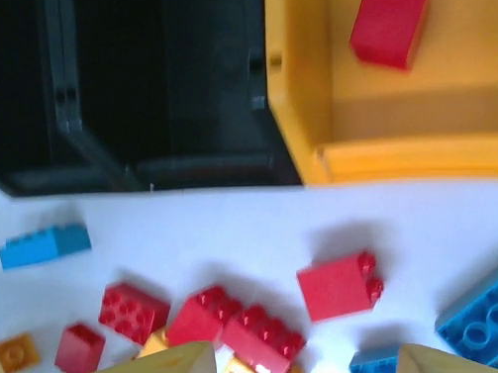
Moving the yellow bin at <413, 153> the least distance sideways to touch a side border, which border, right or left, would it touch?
right
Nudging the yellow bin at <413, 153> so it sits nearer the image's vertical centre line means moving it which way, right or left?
left
